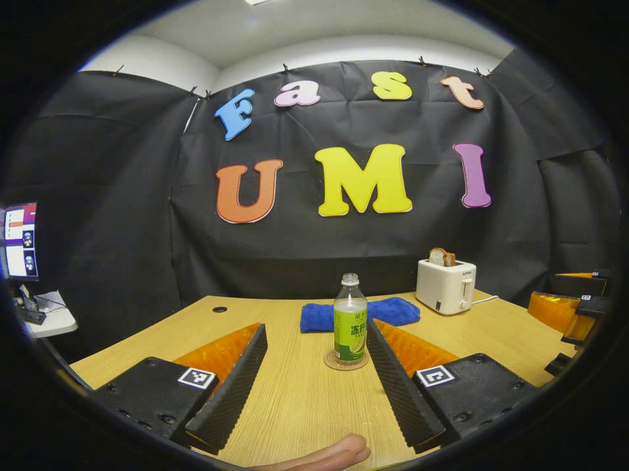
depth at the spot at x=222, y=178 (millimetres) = 784
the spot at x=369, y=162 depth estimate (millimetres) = 675
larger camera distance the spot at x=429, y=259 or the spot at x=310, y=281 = spot at x=310, y=281
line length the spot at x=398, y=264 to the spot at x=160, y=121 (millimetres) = 1290
